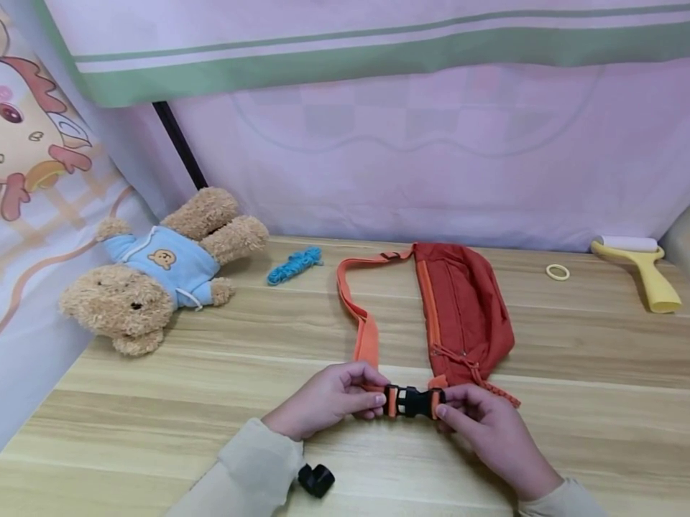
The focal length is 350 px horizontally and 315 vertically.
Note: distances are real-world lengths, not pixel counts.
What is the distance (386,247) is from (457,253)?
0.476 feet

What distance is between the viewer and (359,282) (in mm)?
648

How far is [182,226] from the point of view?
61.3cm

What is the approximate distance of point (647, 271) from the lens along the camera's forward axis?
1.886 feet

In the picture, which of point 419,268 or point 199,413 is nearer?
point 199,413

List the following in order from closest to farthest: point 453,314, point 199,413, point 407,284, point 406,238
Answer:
point 199,413 → point 453,314 → point 407,284 → point 406,238

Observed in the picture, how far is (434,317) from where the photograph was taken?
550 mm

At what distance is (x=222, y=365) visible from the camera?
1.704 feet

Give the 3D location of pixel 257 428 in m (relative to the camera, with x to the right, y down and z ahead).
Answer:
(-0.092, 0.202, 0.379)

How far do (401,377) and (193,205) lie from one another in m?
0.464

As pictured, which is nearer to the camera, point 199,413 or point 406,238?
point 199,413

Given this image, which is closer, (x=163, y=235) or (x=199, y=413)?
(x=199, y=413)

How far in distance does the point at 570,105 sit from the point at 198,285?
67.9 cm

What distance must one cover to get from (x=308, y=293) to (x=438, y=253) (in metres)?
0.259

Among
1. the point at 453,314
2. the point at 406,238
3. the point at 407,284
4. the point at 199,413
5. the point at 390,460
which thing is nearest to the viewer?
the point at 390,460

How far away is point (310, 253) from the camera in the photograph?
669 mm

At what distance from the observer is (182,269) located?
0.581 m

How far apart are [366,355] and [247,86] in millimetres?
483

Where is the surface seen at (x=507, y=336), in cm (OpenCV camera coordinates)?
(23.2, 12.3, 47.7)

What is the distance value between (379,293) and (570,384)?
1.071 feet

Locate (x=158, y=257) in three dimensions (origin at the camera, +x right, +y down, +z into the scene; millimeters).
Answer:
(-293, -1, 570)

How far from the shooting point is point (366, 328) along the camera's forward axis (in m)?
0.520

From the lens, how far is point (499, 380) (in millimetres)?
482
